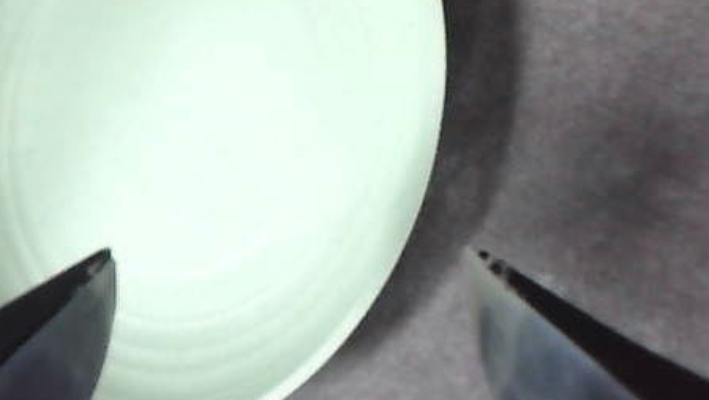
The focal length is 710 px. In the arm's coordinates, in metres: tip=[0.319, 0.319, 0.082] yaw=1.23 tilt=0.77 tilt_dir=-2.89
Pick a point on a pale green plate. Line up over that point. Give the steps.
Pale green plate: pixel (183, 70)
Where the gripper would land: (384, 277)
Offset right in the image ≈ -0.076 m
Offset up in the image ≈ 0.068 m
Image right, in the arm's axes = (cos(yaw), sin(yaw)) = (cos(1.23), sin(1.23)) = (0.334, 0.942)
Image up, in the arm's axes = (-sin(yaw), cos(yaw)) = (-0.942, 0.334)
Move = offset right · image right + offset up · image up = -0.076 · (0.334, 0.942) + 0.068 · (-0.942, 0.334) = (-0.089, -0.049) m
Target = tip + move = (0.319, 0.319) + (-0.089, -0.049) = (0.230, 0.270) m
Length of the move = √((-0.089)² + (-0.049)²) = 0.102 m
Already lined up (within 0.02 m)? 0.102 ≥ 0.02, so no
